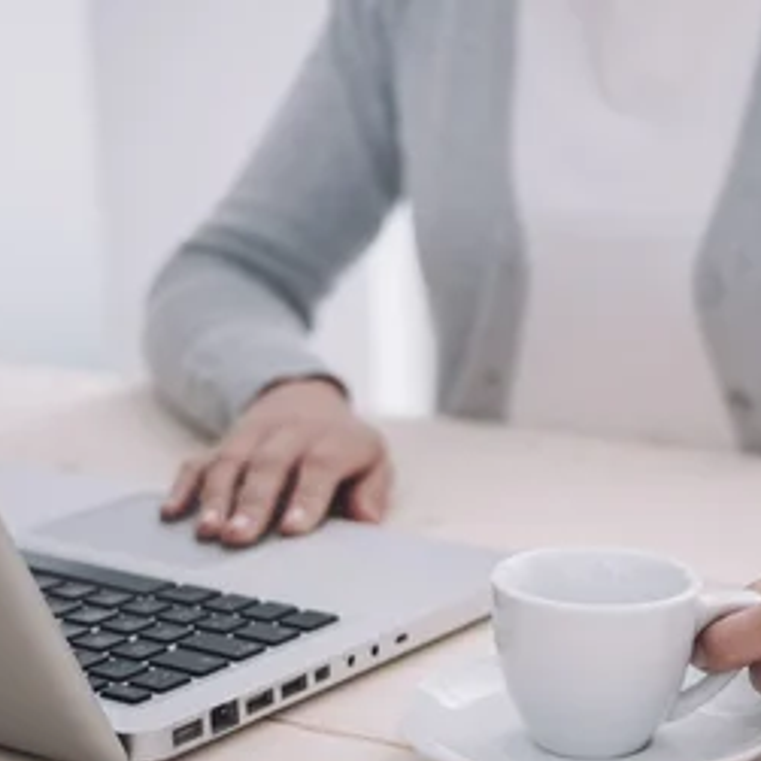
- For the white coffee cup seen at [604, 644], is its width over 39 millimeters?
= Yes
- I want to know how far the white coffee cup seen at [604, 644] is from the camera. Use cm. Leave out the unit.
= 91.1
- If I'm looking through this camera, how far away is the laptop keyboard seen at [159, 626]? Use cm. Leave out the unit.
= 104.4
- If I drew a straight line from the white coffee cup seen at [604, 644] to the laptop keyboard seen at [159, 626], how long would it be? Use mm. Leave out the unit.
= 231
